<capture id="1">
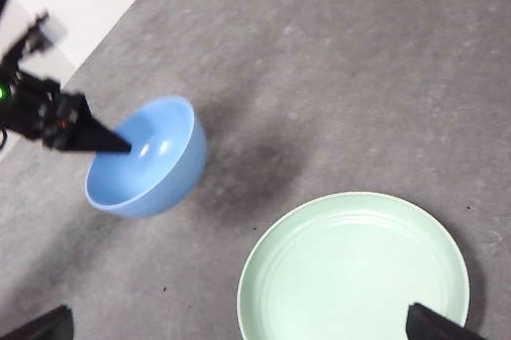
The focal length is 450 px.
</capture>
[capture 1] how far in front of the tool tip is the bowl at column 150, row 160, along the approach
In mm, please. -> 391
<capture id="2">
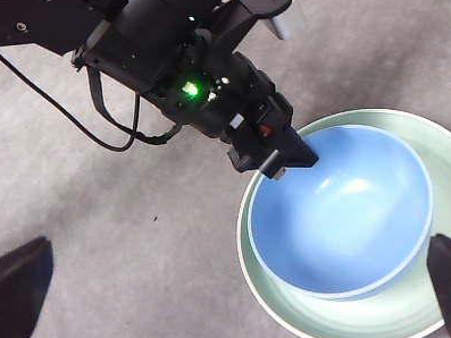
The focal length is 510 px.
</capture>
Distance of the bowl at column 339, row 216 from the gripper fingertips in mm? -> 301
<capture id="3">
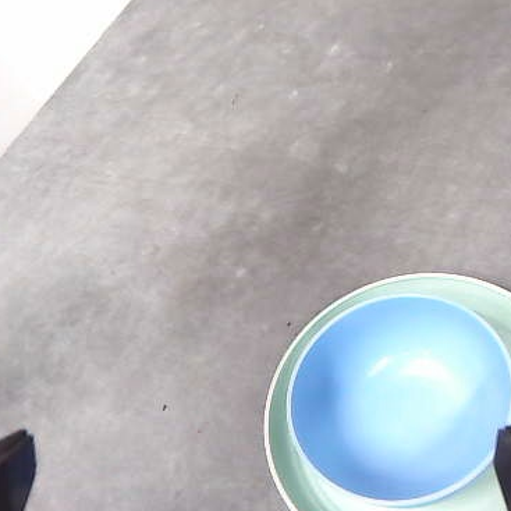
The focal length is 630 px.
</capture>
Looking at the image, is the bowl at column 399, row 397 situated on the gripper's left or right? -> right
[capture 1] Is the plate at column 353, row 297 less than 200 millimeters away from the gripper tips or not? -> no
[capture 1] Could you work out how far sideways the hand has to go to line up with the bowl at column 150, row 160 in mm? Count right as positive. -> -99
